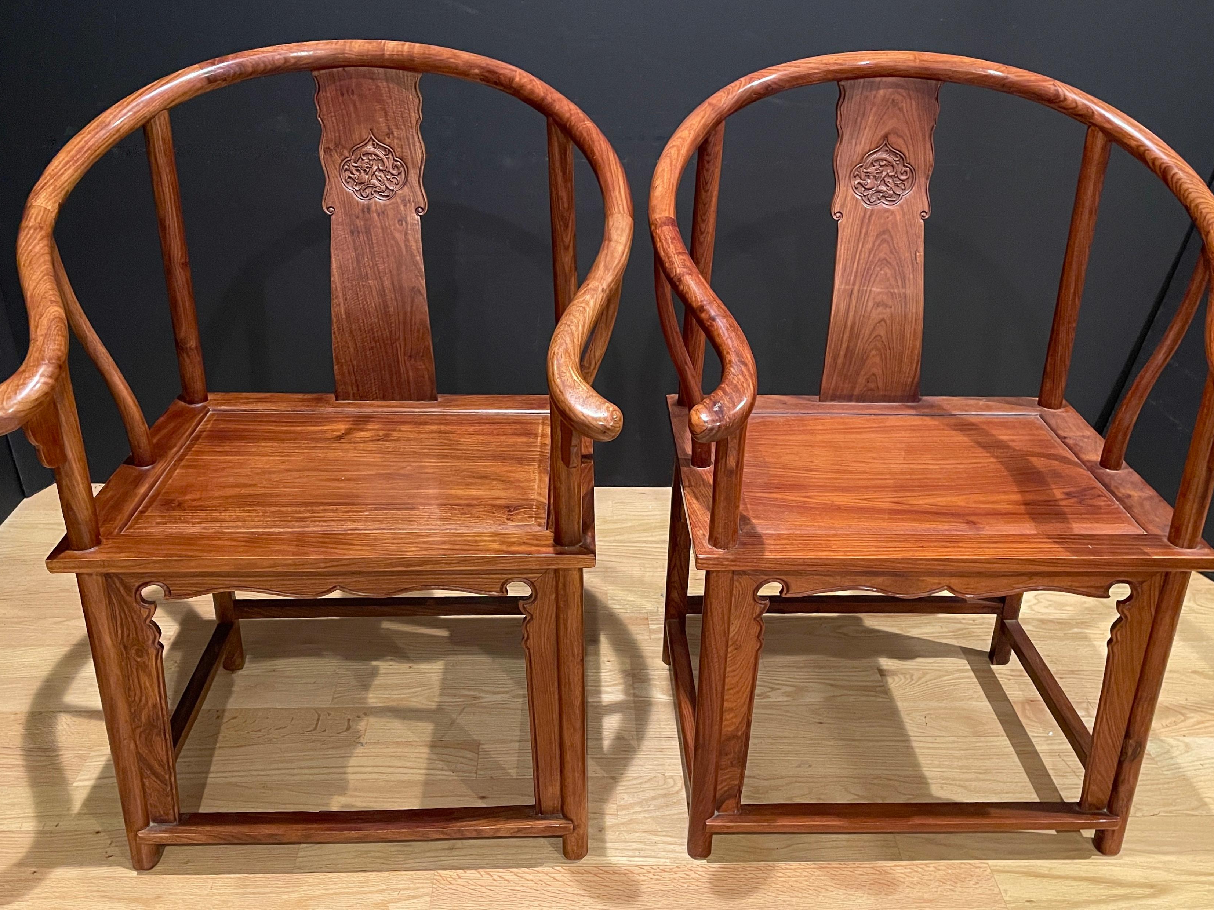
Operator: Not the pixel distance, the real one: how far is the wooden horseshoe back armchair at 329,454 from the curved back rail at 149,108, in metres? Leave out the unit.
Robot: 0.41
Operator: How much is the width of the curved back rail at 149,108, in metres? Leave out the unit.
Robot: 0.59
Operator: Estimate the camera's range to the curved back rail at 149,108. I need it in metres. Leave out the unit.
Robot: 1.52
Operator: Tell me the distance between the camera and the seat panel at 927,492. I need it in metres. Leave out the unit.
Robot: 1.55
